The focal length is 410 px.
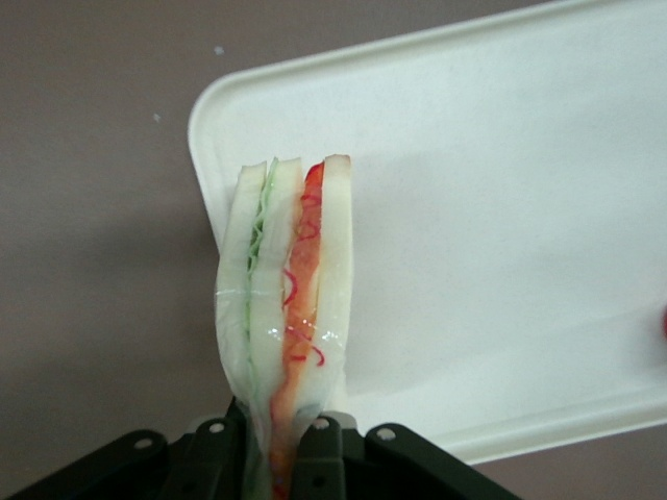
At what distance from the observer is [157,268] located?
25.0 centimetres

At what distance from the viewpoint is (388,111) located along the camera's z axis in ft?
0.768

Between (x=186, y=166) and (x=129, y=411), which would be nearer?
(x=186, y=166)

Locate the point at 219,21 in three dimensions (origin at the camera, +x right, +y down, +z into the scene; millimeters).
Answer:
(-65, -130, 223)

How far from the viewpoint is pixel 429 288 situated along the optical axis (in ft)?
0.842

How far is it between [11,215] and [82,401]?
0.127 metres

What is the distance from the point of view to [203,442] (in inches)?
4.26

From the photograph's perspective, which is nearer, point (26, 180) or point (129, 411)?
point (26, 180)

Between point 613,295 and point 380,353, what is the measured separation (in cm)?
15.7

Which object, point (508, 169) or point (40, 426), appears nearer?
point (508, 169)

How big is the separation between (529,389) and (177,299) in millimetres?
241

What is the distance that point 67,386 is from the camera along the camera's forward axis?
26.4 centimetres

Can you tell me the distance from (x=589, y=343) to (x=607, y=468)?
0.334 ft

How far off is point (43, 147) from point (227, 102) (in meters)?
0.111

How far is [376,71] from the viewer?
22.9cm

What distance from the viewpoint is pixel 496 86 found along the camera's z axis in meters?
0.233

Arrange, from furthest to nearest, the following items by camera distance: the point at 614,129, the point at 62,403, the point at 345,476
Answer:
the point at 62,403
the point at 614,129
the point at 345,476

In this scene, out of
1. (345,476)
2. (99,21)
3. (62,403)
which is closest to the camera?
(345,476)

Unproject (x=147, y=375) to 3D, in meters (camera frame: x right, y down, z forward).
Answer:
(-0.124, 0.079, 0.265)

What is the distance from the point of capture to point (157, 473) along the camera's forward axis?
0.338ft

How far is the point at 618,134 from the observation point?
0.793 ft

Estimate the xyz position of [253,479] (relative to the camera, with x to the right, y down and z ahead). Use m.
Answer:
(-0.025, 0.067, 0.119)

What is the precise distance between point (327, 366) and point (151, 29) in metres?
0.212
